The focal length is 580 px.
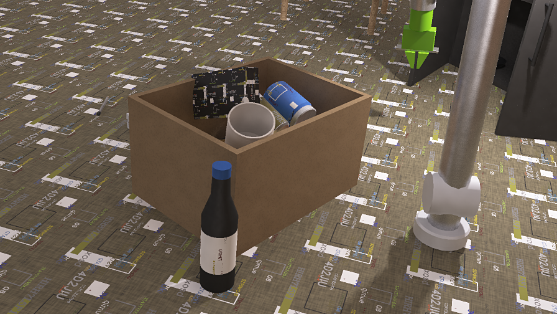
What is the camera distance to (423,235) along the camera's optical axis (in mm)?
1133

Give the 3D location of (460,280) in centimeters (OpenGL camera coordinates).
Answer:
(33.3, -22.5, -105.5)

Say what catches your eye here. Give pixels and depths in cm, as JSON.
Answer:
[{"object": "bottle", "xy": [219, 233], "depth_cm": 91.2}, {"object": "jar", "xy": [289, 103], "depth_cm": 121.6}, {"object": "mug", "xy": [248, 124], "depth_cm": 108.6}, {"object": "box", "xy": [224, 91], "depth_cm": 115.2}]

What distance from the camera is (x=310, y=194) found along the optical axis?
1177 millimetres

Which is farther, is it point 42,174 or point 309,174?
point 42,174

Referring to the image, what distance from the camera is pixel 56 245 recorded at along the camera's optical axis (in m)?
1.044

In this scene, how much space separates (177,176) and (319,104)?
392 millimetres

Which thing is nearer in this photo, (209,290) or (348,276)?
(209,290)

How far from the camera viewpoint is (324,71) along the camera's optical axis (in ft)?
6.412

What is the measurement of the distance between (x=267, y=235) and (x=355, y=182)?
0.294 metres

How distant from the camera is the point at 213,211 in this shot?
0.903 meters

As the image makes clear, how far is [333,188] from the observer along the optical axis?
1242 mm

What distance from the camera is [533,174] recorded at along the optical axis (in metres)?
1.435

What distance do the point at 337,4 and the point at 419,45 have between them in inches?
53.96

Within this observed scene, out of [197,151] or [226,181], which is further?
[197,151]

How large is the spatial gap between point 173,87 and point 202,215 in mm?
357

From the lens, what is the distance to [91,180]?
4.073ft

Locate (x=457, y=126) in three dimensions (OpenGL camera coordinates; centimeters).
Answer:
(32.6, 5.6, -105.1)
